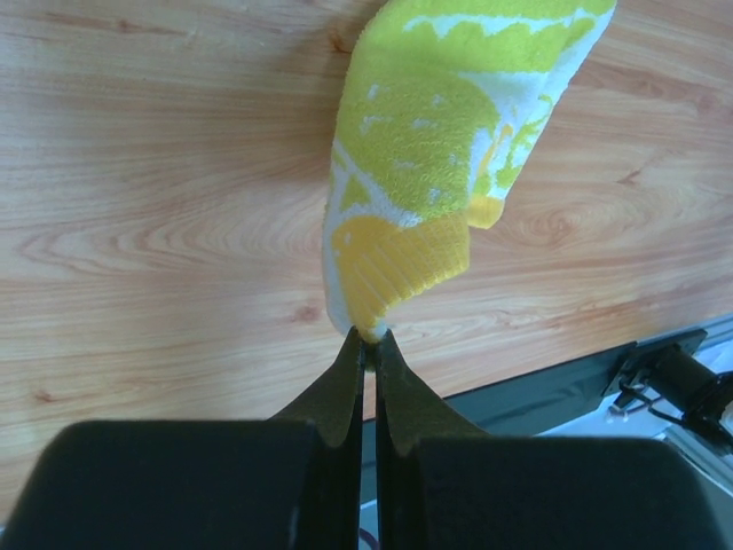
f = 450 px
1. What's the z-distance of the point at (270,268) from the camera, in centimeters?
22.8 centimeters
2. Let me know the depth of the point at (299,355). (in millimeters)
273 millimeters
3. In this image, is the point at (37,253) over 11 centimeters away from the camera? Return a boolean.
True
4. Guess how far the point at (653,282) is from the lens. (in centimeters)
46.4 centimeters
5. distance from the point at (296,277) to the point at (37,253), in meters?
0.112 meters
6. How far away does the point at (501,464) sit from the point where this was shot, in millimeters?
32 millimeters
